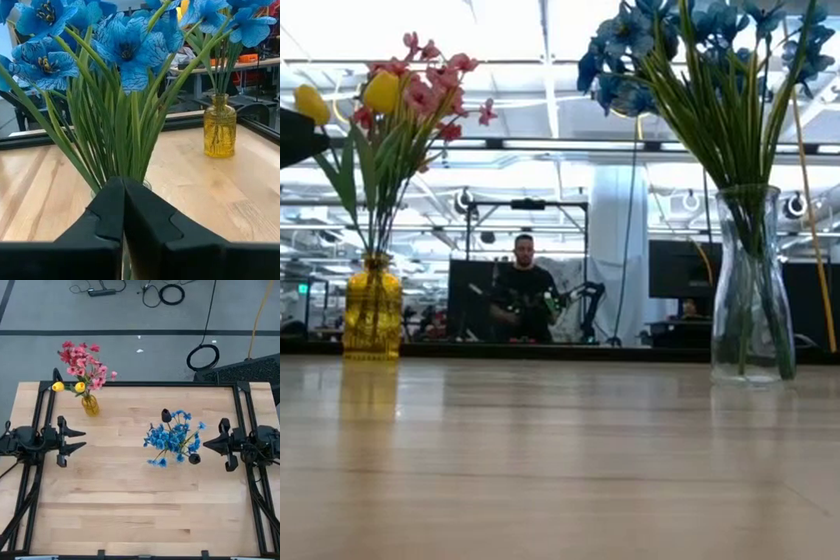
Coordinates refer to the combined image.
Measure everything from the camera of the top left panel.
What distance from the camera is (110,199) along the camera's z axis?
0.082m

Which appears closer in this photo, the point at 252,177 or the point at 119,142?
the point at 119,142

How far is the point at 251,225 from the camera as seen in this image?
14.91 inches

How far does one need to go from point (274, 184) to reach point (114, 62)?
17.05 inches

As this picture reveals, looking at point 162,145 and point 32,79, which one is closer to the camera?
point 32,79

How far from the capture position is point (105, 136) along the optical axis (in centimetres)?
14.8

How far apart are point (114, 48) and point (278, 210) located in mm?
378

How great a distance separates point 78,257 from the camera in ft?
0.111

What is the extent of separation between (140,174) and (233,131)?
475 mm

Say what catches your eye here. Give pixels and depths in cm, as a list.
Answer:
- blue blooms (113, 35): 12.8 cm

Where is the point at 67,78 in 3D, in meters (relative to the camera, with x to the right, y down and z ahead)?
(-0.039, -0.033, 0.137)

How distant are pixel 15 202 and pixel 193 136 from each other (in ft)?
1.550

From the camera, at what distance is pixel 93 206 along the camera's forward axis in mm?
75

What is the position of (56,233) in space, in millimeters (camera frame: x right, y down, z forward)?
(-123, 138, 372)

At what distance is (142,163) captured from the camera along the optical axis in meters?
0.155

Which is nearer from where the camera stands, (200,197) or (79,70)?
(79,70)

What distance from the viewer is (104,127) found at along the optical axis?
0.147 meters

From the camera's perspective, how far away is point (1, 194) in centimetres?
48.4
